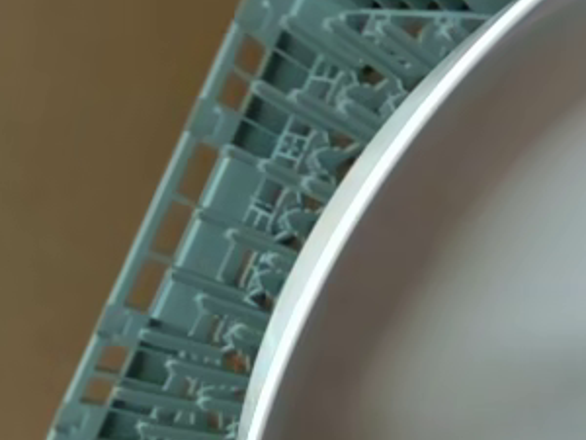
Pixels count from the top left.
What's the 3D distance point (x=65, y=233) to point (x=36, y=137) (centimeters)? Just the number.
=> 9.2
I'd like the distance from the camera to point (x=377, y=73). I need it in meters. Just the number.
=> 0.515
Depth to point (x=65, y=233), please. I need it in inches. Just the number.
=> 22.9
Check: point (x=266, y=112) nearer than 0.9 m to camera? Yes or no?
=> Yes.
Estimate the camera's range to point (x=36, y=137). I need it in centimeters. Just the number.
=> 55.0
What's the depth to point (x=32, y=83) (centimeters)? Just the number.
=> 53.9
